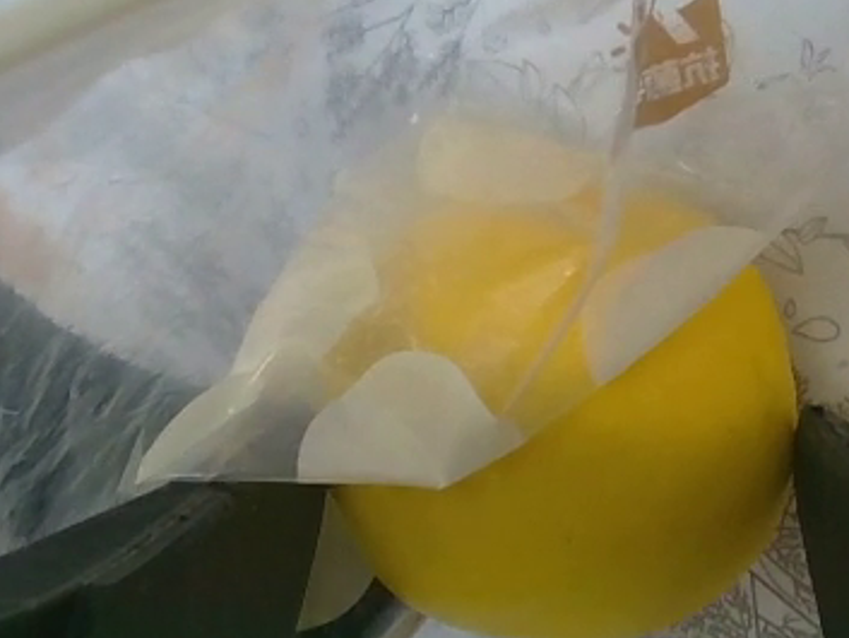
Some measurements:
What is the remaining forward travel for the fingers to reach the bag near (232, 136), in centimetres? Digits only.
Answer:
12.9
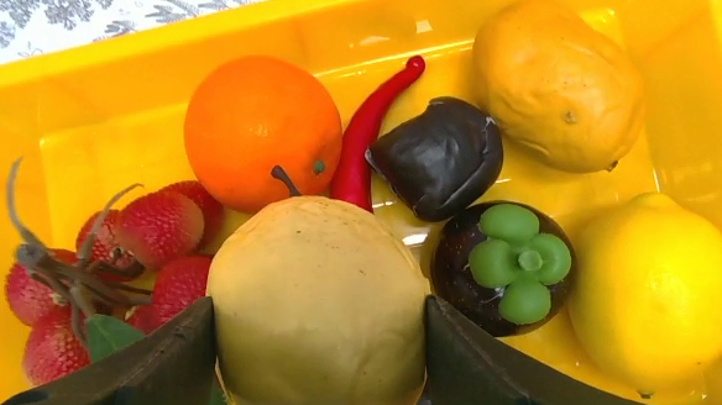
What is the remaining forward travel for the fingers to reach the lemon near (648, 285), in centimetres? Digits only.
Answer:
3.6
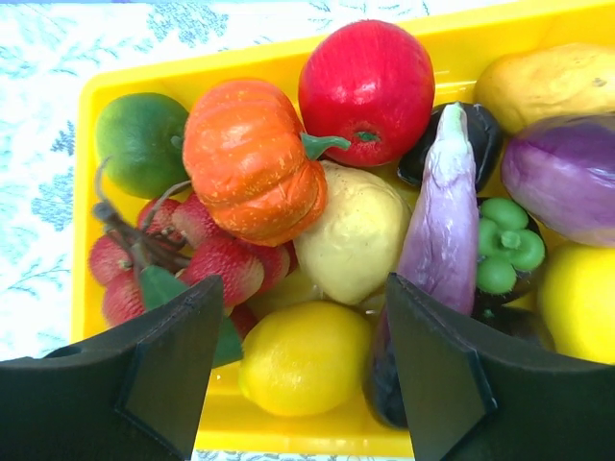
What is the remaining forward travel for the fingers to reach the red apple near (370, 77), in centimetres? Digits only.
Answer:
9.2
